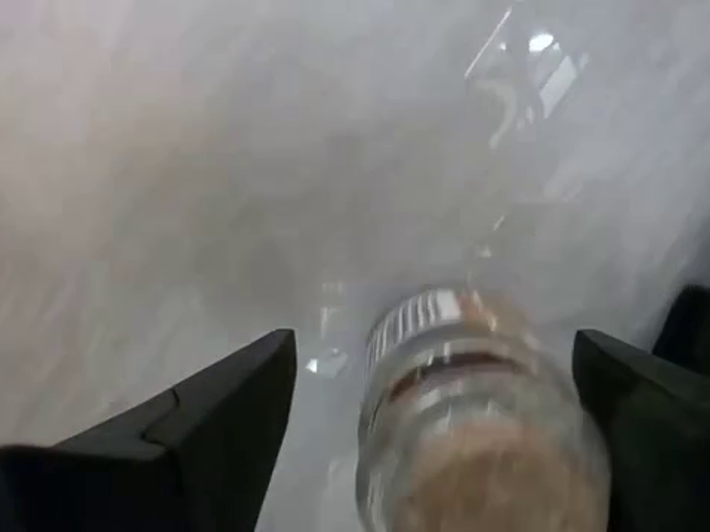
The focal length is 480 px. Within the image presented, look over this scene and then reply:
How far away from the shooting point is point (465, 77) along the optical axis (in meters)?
0.105

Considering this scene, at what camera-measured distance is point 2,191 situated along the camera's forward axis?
0.119 meters

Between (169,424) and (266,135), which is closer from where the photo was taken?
(169,424)

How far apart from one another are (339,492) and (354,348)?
0.044 m

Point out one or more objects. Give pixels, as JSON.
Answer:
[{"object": "small clear spice jar", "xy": [475, 399]}]

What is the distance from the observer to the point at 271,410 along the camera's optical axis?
3.59 inches

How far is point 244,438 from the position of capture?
0.260 ft

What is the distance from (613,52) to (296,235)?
0.270 ft

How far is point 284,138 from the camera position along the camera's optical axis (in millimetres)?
111

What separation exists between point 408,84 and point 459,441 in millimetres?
76

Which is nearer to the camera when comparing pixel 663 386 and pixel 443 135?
pixel 663 386

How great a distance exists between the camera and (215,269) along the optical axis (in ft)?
0.392

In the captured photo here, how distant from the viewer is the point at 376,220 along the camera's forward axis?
0.113 metres

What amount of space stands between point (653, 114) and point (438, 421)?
0.087 metres

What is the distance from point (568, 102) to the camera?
104 mm

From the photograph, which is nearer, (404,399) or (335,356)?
(404,399)

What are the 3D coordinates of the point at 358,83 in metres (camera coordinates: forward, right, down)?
(0.107, 0.001, -0.040)

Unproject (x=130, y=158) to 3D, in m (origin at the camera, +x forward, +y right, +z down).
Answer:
(0.115, -0.051, -0.025)
